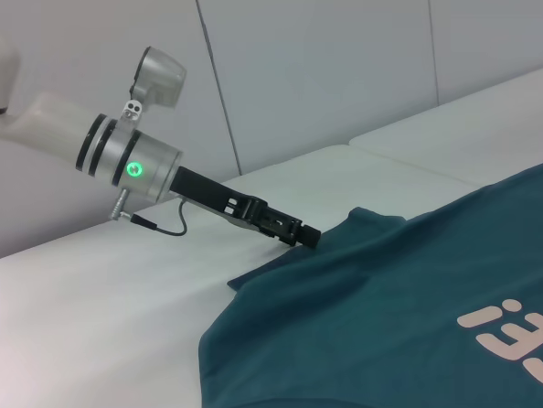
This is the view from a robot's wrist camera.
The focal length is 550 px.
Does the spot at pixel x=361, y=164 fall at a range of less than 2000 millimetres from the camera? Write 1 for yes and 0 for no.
1
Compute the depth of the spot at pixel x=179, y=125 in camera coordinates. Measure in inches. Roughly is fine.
Looks like 33 inches.
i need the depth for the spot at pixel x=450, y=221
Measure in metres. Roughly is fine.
It's roughly 0.57 metres from the lens.
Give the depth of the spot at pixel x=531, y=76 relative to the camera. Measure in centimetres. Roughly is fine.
102 centimetres, roughly.
